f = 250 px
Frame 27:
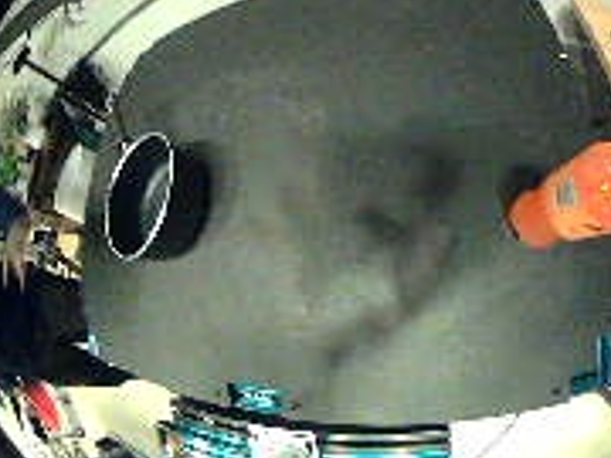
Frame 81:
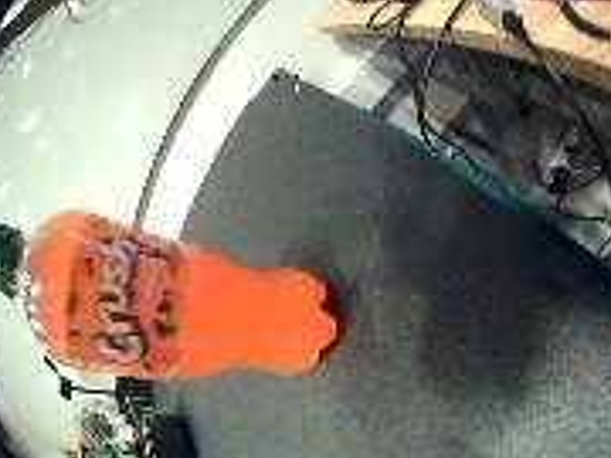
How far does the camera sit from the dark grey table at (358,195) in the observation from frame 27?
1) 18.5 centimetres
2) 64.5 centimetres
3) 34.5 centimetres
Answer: 3
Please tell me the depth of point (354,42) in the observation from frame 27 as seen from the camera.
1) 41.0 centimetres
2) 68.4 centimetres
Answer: 1
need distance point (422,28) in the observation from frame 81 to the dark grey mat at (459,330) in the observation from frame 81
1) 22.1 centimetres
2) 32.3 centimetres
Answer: 2
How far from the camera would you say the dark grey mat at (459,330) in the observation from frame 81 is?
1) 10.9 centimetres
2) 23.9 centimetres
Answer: 1
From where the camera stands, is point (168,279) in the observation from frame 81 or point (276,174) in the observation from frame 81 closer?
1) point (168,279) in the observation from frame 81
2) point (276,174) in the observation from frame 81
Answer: 1
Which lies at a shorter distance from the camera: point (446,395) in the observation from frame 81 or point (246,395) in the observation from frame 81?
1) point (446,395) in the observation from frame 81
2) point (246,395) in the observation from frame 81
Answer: 1
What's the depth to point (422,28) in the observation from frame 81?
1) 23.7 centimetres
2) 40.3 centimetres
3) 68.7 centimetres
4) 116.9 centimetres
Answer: 1
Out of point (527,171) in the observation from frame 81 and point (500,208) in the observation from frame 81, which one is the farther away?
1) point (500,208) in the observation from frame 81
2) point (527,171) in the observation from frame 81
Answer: 2
